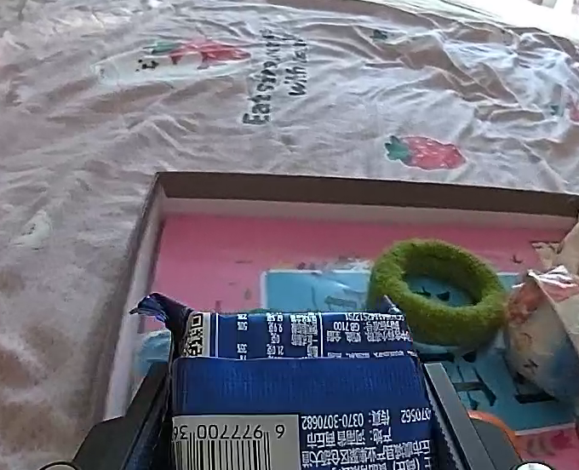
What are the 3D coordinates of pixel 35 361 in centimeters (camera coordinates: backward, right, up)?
(-21.2, -11.4, -5.6)

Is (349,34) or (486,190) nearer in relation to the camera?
(486,190)

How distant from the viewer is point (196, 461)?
0.086 meters

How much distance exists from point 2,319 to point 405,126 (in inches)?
14.41

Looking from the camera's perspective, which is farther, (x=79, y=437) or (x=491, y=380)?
(x=491, y=380)

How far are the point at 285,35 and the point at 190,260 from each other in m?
0.429

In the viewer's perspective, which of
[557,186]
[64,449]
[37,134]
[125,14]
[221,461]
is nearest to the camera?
[221,461]

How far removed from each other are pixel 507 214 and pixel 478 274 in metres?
0.089

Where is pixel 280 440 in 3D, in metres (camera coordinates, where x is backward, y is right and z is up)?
(-0.091, -0.002, -0.037)

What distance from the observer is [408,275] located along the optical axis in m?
0.274

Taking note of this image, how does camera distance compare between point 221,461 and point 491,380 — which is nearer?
point 221,461

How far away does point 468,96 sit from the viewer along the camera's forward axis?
55.2 cm

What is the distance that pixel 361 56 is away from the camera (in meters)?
0.594

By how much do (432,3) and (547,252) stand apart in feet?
2.967

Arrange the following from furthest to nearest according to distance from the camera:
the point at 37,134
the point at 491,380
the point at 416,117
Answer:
the point at 416,117 > the point at 37,134 > the point at 491,380

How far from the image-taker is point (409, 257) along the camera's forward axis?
275 mm

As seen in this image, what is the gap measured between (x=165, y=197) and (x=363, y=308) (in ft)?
0.439

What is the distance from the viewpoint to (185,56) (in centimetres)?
52.2

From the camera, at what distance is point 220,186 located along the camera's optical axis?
0.312m

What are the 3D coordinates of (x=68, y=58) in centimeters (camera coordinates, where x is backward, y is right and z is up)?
(-48.4, -22.7, 18.0)

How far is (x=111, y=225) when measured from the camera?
29.7 cm

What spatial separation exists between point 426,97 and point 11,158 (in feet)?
1.316

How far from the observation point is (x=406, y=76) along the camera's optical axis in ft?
1.858
